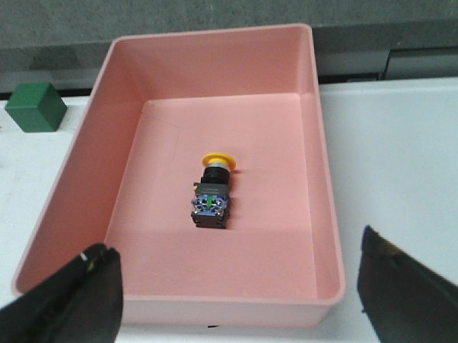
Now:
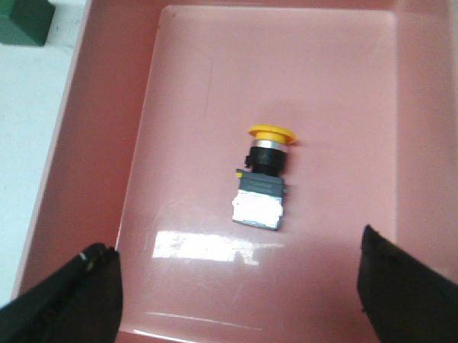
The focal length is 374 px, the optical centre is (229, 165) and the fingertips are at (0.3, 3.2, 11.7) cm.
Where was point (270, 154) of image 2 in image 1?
[218, 171]
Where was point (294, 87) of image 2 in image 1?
[236, 139]
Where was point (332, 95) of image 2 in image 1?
[261, 141]
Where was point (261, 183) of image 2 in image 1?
[211, 188]
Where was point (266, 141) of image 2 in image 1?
[215, 163]
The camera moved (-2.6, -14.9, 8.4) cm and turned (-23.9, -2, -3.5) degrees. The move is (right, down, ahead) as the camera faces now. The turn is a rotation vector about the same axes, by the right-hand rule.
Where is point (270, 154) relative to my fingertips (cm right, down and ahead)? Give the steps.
In image 1: (218, 171)
Lens distortion: small
With the camera's turn undone = (218, 171) rotated by (23.9, 2, 3.5) degrees = (236, 6)
Shift in y = 6 − 154 = -148 px
Pixels from centre = 6 − 165 = -159 px
Depth = (focal length × move down − pixels from centre × move ahead) / shift = (374 × (-14.9) − (-159) × 8.4) / (-148) = (-5572.6 − (-1335.6)) / (-148) = -4237 / (-148) = 28.6 cm
Right of the camera = (x − centre x) × depth / focal length = (270 − 229) × 28.6 / 374 = 3.1 cm
Down from the camera = (y − centre y) × depth / focal length = (154 − 165) × 28.6 / 374 = -0.8 cm
Offset = (right, down, depth) − fingertips = (3.1, -0.8, 28.6) − (0.3, 3.2, 11.7) = (2.8, -4.0, 16.9) cm
Between the fingers? no
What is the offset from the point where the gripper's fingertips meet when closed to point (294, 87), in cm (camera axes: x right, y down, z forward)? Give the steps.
In image 1: (236, 139)
Lens distortion: small
With the camera's turn undone = (236, 139) rotated by (23.9, 2, 3.5) degrees = (258, -32)
Shift in y = -32 − 87 = -119 px
Pixels from centre = -32 − 165 = -197 px
Depth = (focal length × move down − pixels from centre × move ahead) / shift = (374 × (-14.9) − (-197) × 8.4) / (-119) = (-5572.6 − (-1654.8)) / (-119) = -3917.8 / (-119) = 32.9 cm
Right of the camera = (x − centre x) × depth / focal length = (294 − 229) × 32.9 / 374 = 5.7 cm
Down from the camera = (y − centre y) × depth / focal length = (87 − 165) × 32.9 / 374 = -6.9 cm
Offset = (right, down, depth) − fingertips = (5.7, -6.9, 32.9) − (0.3, 3.2, 11.7) = (5.4, -10.1, 21.2) cm
Between the fingers? no
